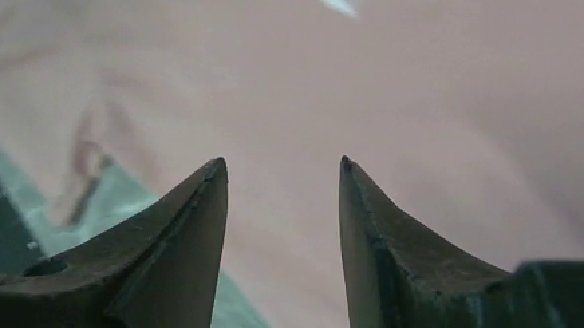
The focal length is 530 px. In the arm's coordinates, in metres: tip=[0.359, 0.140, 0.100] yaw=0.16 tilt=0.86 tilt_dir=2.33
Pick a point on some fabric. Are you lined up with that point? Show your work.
Fabric: pixel (403, 3)
Going straight down, the gripper lands at: (402, 116)
Offset right in the picture ~ -0.001 m
Offset up in the picture ~ 0.046 m
Picture right, in the arm's axes = (cos(yaw), sin(yaw)) = (cos(0.16), sin(0.16)) = (0.987, 0.159)
Picture up, in the arm's axes = (-sin(yaw), cos(yaw)) = (-0.159, 0.987)
Move = offset right * picture right + offset up * picture up = -0.001 * (0.987, 0.159) + 0.046 * (-0.159, 0.987) = (-0.008, 0.045) m
Target = tip + move = (0.359, 0.140) + (-0.008, 0.045) = (0.351, 0.185) m
Length of the move = sqrt((-0.008)**2 + 0.045**2) = 0.046 m
Lined up (within 0.02 m)? 0.046 >= 0.02, so no
